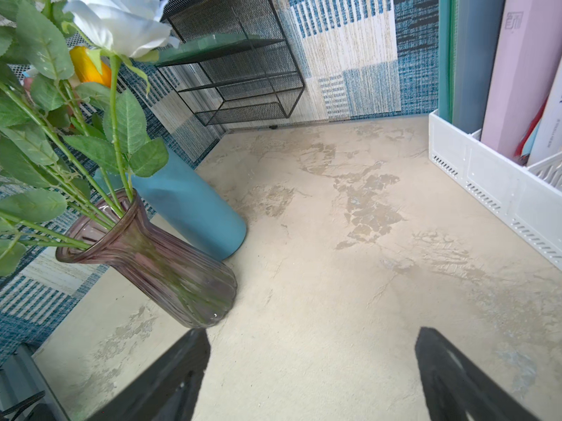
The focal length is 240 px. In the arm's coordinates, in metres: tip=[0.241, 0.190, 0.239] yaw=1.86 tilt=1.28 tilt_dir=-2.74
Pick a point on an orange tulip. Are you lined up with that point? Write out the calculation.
Orange tulip: pixel (87, 72)
Going straight down, the gripper lands: below the image
Error right in the image ≈ -0.234 m
Error up in the image ≈ 0.254 m
Image right, in the arm's axes = (cos(yaw), sin(yaw)) = (cos(1.86), sin(1.86)) = (-0.285, 0.958)
Image up, in the arm's axes = (-sin(yaw), cos(yaw)) = (-0.958, -0.285)
Move = error right · image right + error up · image up = -0.234 · (-0.285, 0.958) + 0.254 · (-0.958, -0.285) = (-0.177, -0.297) m
New position = tip + move = (0.241, 0.190) + (-0.177, -0.297) = (0.064, -0.107) m
Length of the move = √((-0.177)² + (-0.297)²) = 0.346 m
Lined up (within 0.02 m)? 0.346 ≥ 0.02, so no
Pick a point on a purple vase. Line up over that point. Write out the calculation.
Purple vase: pixel (187, 282)
Going straight down, the gripper lands: below the image
Error right in the image ≈ -0.235 m
Error up in the image ≈ 0.138 m
Image right, in the arm's axes = (cos(yaw), sin(yaw)) = (cos(1.86), sin(1.86)) = (-0.285, 0.958)
Image up, in the arm's axes = (-sin(yaw), cos(yaw)) = (-0.958, -0.285)
Move = error right · image right + error up · image up = -0.235 · (-0.285, 0.958) + 0.138 · (-0.958, -0.285) = (-0.065, -0.264) m
New position = tip + move = (0.241, 0.190) + (-0.065, -0.264) = (0.176, -0.074) m
Length of the move = √((-0.065)² + (-0.264)²) = 0.272 m
Lined up to begin with (within 0.02 m)? 0.272 ≥ 0.02, so no
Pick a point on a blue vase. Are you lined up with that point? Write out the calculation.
Blue vase: pixel (185, 200)
Going straight down, the gripper lands: below the image
Error right in the image ≈ -0.244 m
Error up in the image ≈ 0.244 m
Image right, in the arm's axes = (cos(yaw), sin(yaw)) = (cos(1.86), sin(1.86)) = (-0.285, 0.958)
Image up, in the arm's axes = (-sin(yaw), cos(yaw)) = (-0.958, -0.285)
Move = error right · image right + error up · image up = -0.244 · (-0.285, 0.958) + 0.244 · (-0.958, -0.285) = (-0.164, -0.303) m
New position = tip + move = (0.241, 0.190) + (-0.164, -0.303) = (0.077, -0.113) m
Length of the move = √((-0.164)² + (-0.303)²) = 0.345 m
Lined up (within 0.02 m)? 0.345 ≥ 0.02, so no
